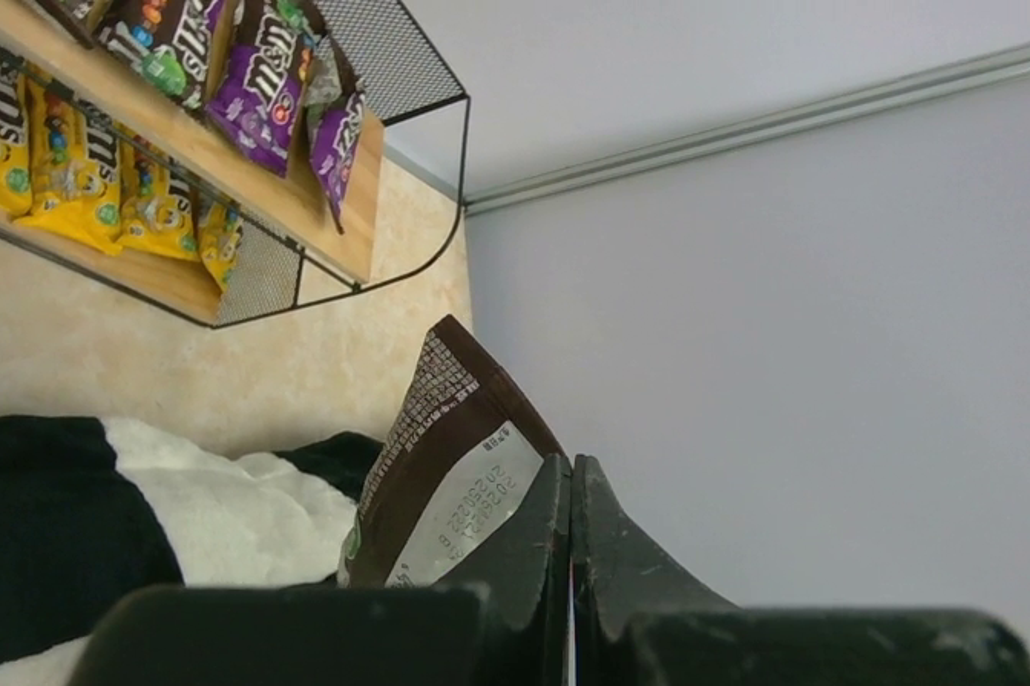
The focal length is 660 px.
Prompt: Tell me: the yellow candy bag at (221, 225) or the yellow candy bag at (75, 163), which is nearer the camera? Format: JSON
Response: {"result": "yellow candy bag at (75, 163)"}

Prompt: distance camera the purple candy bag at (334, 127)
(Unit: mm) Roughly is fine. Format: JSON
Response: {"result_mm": 439}

